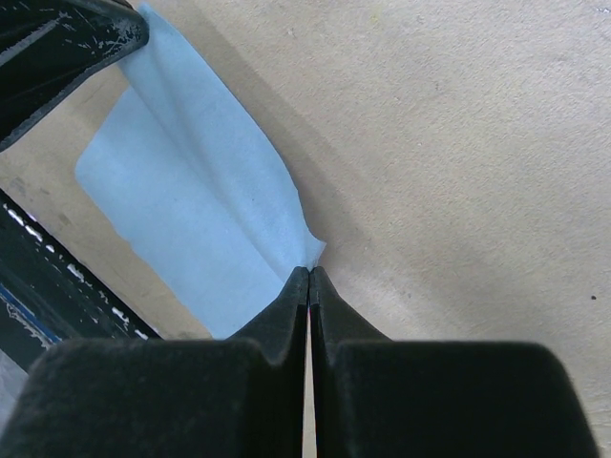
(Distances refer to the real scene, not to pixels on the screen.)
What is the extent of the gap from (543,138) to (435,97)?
0.04 meters

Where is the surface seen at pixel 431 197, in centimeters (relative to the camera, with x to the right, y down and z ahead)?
(5.0, -1.6, 15.8)

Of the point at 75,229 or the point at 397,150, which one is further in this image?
the point at 75,229

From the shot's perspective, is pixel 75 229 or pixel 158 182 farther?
pixel 75 229

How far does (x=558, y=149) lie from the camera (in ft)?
0.45

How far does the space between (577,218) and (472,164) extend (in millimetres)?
45

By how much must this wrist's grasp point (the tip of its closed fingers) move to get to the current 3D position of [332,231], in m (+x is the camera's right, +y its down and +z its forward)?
(0.011, -0.017, 0.026)

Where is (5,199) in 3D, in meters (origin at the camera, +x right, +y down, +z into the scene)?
(-0.192, -0.021, 0.232)

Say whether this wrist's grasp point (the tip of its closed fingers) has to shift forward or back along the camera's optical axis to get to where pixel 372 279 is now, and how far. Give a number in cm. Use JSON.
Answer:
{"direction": "forward", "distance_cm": 2.8}

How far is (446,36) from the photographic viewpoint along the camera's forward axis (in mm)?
137

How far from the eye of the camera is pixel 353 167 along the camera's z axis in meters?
0.16

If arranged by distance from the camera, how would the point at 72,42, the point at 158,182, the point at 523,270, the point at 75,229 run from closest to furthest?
the point at 72,42
the point at 523,270
the point at 158,182
the point at 75,229

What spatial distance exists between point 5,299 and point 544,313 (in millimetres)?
324

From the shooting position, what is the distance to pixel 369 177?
0.16 meters

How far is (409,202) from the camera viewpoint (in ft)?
0.53

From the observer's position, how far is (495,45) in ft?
0.44

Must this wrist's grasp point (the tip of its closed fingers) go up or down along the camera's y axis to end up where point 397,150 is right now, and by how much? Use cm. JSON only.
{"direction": "up", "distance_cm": 5.1}

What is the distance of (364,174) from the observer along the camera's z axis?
0.534ft

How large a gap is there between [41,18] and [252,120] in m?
0.08

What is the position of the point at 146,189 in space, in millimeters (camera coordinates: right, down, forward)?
(-87, -24, 196)

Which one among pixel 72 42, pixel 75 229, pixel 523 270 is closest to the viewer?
pixel 72 42

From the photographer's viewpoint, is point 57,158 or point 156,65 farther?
point 57,158

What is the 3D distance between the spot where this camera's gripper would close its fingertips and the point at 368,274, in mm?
40

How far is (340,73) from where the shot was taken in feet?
0.50

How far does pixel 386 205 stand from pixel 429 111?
42 mm

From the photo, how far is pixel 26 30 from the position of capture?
0.12 metres

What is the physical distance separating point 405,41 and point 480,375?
0.461 feet
